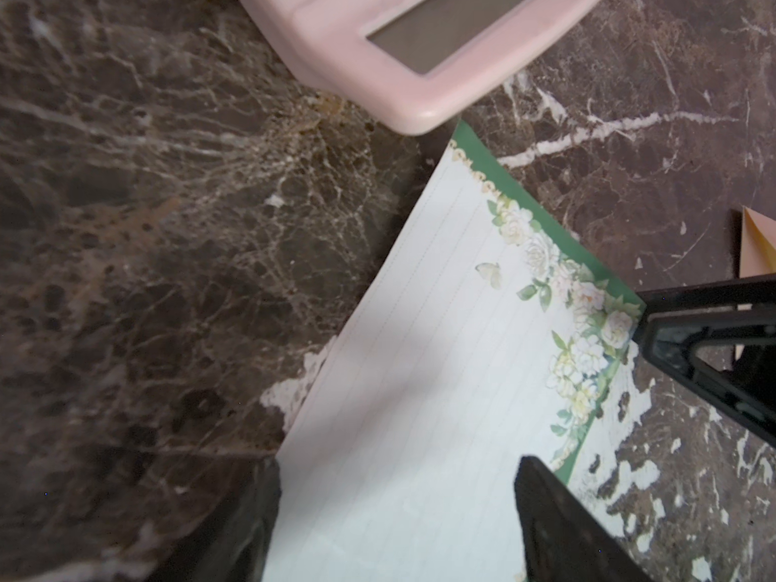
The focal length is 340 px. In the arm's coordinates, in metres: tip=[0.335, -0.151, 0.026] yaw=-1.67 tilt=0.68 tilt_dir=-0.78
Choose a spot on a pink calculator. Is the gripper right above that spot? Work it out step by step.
Pink calculator: pixel (410, 46)
Where the gripper would land: (365, 449)
Gap right in the image ≈ -0.003 m
Gap up in the image ≈ 0.103 m
Image right, in the arm's axes = (cos(yaw), sin(yaw)) = (cos(-1.67), sin(-1.67)) = (-0.099, -0.995)
Image up, in the arm's axes = (-sin(yaw), cos(yaw)) = (0.995, -0.099)
Move = gap right * image right + gap up * image up = -0.003 * (-0.099, -0.995) + 0.103 * (0.995, -0.099) = (0.103, -0.007) m
Target = tip + move = (0.335, -0.151) + (0.103, -0.007) = (0.438, -0.158) m
Length of the move = sqrt(0.103^2 + (-0.007)^2) = 0.103 m
Lined up (within 0.02 m)? 0.103 >= 0.02, so no
